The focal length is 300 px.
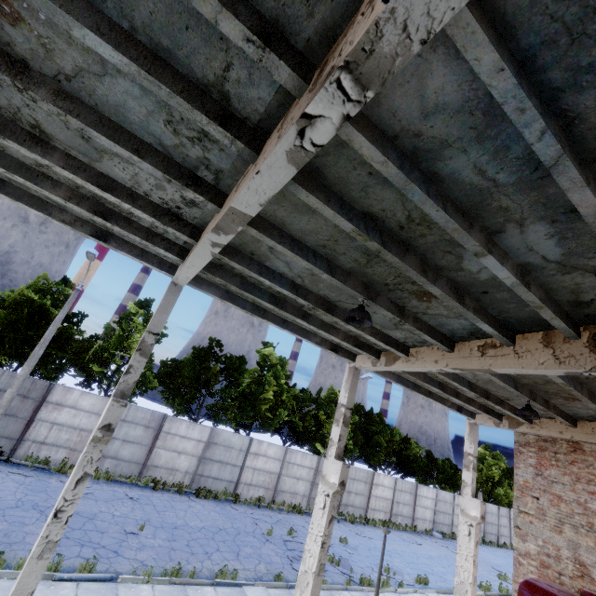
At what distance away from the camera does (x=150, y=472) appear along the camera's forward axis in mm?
17234

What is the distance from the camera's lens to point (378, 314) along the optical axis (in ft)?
22.5

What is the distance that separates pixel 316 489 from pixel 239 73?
2583 centimetres

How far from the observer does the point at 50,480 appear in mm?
13641

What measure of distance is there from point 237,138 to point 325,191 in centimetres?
125

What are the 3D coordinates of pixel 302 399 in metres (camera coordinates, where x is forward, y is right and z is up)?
(27.94, 0.39, -9.56)

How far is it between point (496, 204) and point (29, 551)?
46.4ft

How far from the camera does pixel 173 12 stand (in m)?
2.67

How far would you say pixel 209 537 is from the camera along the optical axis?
13.0 metres

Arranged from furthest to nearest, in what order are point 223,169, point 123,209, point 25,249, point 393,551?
point 25,249 → point 393,551 → point 123,209 → point 223,169

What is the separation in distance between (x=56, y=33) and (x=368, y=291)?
5.42 metres

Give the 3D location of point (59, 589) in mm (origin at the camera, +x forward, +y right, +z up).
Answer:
(7605, -6096, -7451)

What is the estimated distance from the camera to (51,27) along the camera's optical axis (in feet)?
10.0

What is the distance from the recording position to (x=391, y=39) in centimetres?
175

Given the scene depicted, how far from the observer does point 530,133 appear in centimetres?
256

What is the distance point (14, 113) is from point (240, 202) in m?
3.67

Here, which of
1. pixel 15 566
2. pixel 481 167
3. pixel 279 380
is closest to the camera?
pixel 481 167

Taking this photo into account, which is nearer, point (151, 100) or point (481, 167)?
point (481, 167)

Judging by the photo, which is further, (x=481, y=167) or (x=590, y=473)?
(x=590, y=473)

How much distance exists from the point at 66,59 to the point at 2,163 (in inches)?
115

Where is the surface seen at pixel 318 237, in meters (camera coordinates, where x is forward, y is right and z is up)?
(4.96, 0.33, 1.00)

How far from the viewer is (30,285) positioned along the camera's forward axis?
87.8 ft
